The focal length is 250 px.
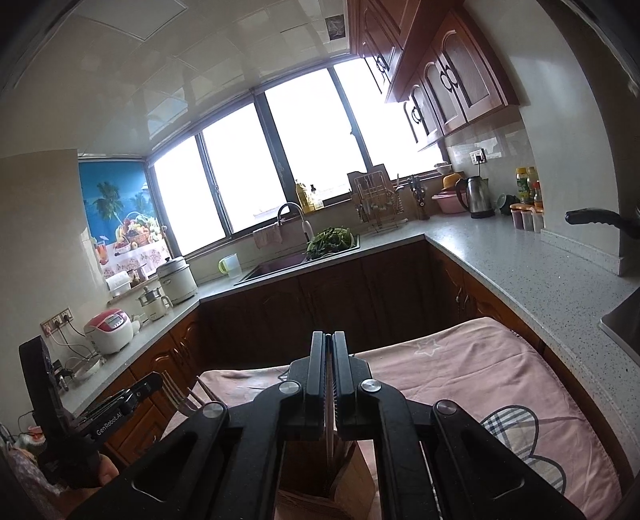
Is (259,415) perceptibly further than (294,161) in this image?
No

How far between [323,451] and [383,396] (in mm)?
196

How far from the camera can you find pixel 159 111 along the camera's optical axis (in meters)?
1.280

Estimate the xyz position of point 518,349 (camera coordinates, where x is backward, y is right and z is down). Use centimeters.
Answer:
(-34.2, 36.3, 14.1)

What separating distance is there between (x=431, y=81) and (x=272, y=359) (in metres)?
1.884

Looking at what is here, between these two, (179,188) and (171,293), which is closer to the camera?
(171,293)

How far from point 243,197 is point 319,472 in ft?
7.029

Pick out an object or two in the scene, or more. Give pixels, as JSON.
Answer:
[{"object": "fork", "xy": [176, 394]}]

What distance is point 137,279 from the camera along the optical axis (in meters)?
1.539

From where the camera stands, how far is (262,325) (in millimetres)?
1467

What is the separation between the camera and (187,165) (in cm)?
194.4

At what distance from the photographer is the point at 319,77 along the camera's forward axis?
1597 millimetres

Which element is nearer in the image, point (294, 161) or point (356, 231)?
point (356, 231)

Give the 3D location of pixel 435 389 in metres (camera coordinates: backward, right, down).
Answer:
(-0.366, 0.192, 0.199)

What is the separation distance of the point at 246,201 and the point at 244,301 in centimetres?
101.6

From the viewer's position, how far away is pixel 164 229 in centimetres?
208.7

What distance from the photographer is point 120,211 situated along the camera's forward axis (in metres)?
1.544

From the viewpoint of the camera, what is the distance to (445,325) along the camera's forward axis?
1.157 m
